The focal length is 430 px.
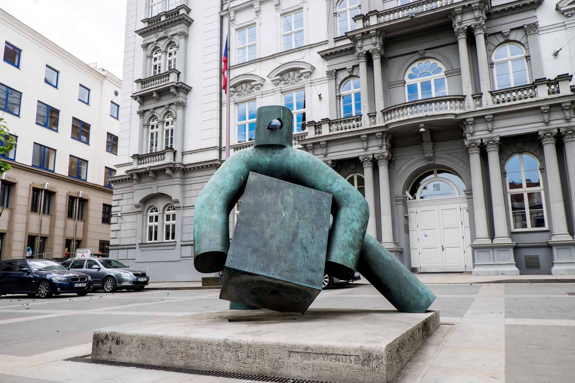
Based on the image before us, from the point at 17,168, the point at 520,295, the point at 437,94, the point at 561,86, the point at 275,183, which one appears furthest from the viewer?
the point at 17,168

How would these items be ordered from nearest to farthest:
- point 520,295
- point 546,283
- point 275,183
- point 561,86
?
point 275,183
point 520,295
point 546,283
point 561,86

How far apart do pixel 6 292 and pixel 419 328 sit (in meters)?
16.2

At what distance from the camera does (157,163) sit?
24.0 metres

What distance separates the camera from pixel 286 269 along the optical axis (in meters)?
3.69

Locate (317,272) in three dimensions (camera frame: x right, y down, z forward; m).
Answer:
(0.27, 0.72, 3.78)

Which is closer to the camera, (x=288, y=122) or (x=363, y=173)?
(x=288, y=122)

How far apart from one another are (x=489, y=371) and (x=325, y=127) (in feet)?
56.2

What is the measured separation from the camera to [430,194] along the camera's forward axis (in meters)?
19.0

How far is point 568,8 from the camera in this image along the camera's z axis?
16.4m

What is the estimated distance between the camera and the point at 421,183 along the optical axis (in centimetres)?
1925

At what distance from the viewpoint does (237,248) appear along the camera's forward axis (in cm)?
368

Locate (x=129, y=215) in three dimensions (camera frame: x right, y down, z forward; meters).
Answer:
(-9.26, 1.43, 25.09)

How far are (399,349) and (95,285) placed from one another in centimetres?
1727

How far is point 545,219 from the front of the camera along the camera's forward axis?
629 inches

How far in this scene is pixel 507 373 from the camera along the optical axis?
319cm

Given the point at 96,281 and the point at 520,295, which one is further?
the point at 96,281

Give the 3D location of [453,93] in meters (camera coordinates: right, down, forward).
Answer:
(7.02, -4.14, 18.06)

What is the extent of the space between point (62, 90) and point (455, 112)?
29843 mm

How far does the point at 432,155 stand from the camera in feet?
59.5

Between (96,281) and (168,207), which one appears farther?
(168,207)

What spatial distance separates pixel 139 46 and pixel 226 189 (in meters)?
26.2

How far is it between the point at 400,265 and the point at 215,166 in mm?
18839
